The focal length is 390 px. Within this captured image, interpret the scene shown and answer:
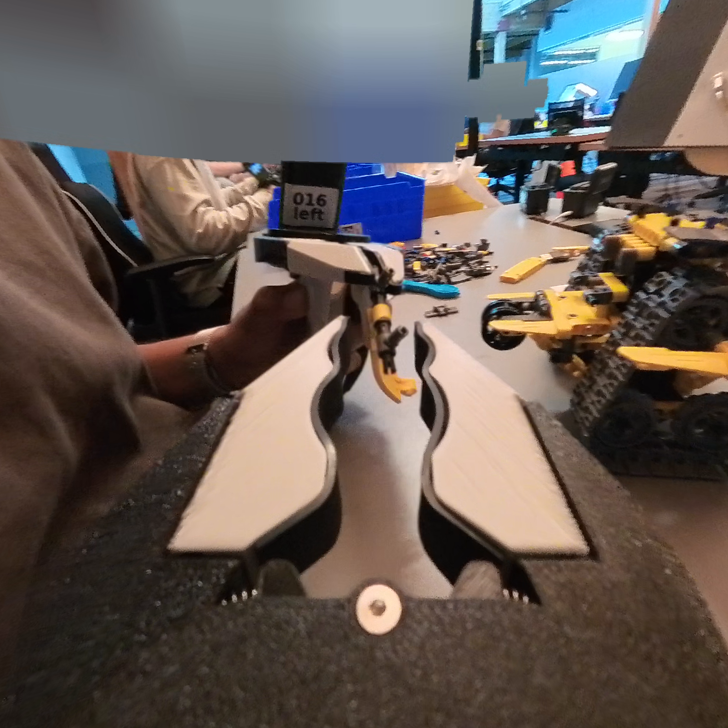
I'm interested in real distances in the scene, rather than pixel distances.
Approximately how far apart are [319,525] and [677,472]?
230 millimetres

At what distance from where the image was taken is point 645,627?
52 millimetres

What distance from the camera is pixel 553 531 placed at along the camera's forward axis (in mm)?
64

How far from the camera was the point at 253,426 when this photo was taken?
0.291ft

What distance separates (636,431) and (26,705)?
0.849 ft

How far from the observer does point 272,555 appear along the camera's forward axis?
0.07 meters

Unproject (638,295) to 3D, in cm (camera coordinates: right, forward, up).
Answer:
(14.8, 20.1, 3.7)

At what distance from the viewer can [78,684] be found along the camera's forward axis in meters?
0.05

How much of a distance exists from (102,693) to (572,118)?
5654mm

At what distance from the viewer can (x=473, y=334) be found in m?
0.39

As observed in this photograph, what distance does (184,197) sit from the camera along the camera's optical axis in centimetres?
116.1

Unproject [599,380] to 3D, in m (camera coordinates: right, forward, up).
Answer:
(0.133, 0.212, -0.009)

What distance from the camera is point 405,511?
22.0 centimetres

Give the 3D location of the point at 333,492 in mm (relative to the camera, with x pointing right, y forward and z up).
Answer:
(-5, 75, -24)

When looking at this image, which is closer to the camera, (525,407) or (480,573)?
(480,573)

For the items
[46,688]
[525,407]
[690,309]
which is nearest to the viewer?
[46,688]

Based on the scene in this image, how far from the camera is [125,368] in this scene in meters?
0.26

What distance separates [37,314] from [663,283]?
300 mm

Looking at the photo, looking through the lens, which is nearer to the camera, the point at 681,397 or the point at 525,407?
the point at 525,407

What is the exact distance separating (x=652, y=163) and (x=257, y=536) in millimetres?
2502

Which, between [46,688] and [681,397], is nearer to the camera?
[46,688]

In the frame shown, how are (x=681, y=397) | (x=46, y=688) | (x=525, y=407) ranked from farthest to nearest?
(x=681, y=397) → (x=525, y=407) → (x=46, y=688)

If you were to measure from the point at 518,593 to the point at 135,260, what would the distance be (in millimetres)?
1480
